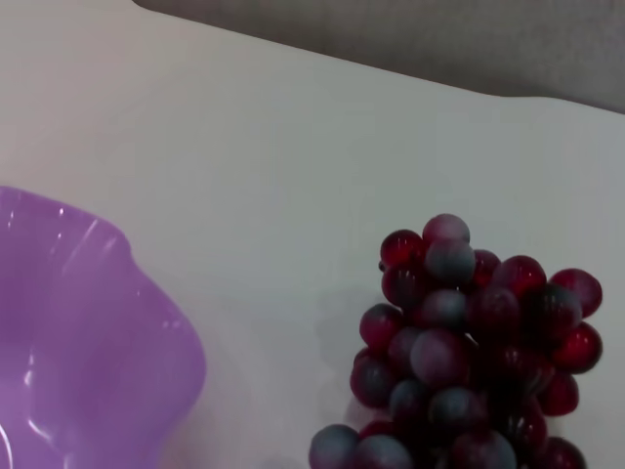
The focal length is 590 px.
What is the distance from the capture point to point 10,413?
220 mm

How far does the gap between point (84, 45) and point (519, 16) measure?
1.102 ft

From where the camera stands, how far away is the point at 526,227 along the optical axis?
1.116 feet

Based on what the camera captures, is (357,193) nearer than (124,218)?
No

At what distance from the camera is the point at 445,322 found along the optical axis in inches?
7.90

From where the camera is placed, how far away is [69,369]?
22.2 centimetres

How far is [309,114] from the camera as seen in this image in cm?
41.9

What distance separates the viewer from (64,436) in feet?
0.701

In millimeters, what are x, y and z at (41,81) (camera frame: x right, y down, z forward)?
(-196, -109, 421)

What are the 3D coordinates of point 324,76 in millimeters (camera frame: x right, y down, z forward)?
(4, -126, 468)

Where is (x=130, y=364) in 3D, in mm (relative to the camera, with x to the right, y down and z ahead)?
(-64, 44, 202)

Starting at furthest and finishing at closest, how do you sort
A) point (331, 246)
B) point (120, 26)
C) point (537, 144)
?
point (120, 26) > point (537, 144) > point (331, 246)

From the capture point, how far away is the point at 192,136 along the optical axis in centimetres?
38.4

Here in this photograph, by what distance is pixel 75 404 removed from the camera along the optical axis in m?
0.217

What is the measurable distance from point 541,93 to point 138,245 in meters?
0.342

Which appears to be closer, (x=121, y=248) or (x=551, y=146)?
(x=121, y=248)

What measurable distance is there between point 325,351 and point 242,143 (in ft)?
0.575

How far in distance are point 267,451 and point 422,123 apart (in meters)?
0.275

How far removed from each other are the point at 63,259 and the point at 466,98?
333mm

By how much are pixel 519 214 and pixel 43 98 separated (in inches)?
12.56

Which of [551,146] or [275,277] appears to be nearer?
[275,277]

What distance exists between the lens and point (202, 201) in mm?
332

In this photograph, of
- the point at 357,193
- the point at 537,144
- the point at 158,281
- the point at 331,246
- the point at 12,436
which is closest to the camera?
the point at 12,436
